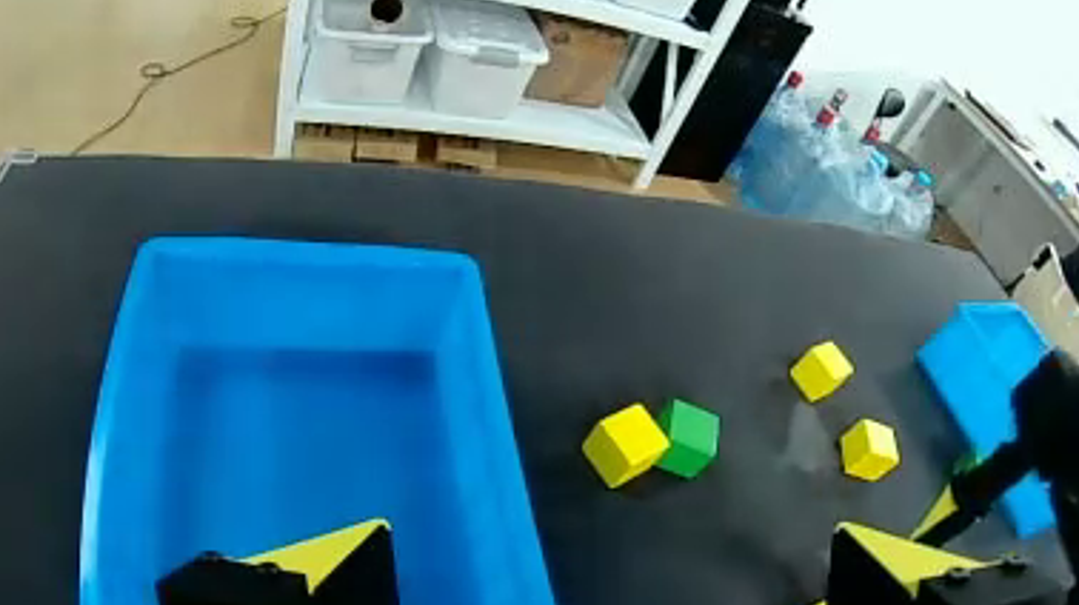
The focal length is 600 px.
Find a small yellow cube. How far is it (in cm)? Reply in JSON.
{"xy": [872, 449], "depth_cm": 38.2}
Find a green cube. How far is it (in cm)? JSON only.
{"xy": [692, 429], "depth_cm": 33.5}
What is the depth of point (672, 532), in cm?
31.5
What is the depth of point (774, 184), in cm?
194.0
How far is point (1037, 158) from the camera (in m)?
2.203
